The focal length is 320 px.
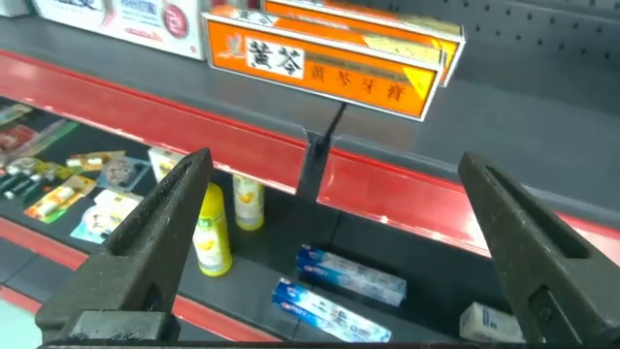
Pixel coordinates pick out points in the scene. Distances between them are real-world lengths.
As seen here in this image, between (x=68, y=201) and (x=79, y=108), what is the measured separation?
1.622 feet

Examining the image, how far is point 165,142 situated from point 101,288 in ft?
0.69

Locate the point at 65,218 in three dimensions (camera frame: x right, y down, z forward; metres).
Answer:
(-0.485, 0.088, 0.630)

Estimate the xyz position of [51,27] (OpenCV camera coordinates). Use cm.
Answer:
(-26.0, -14.8, 32.3)

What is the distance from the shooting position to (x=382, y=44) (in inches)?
9.47

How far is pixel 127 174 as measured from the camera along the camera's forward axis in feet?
2.38

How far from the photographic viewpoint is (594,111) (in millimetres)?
300

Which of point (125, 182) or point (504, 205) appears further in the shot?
point (125, 182)

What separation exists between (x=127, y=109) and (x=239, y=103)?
0.317ft

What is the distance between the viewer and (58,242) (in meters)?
0.60

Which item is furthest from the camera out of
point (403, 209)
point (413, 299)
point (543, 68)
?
point (413, 299)

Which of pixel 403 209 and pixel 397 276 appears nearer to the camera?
pixel 403 209

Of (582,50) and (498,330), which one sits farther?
(498,330)

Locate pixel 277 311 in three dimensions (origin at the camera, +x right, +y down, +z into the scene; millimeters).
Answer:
(-55, 237, 547)

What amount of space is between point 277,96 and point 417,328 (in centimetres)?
49.1

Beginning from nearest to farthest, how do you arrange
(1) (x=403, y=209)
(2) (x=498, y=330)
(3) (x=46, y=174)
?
(1) (x=403, y=209) < (2) (x=498, y=330) < (3) (x=46, y=174)

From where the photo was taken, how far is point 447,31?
28.4 centimetres

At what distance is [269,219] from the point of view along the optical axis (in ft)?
2.20

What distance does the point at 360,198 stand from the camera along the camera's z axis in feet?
0.74

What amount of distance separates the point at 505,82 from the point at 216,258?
0.48 meters

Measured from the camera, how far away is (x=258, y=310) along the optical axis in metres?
0.55

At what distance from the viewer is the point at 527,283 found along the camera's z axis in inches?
3.41

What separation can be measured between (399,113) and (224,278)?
1.506 feet
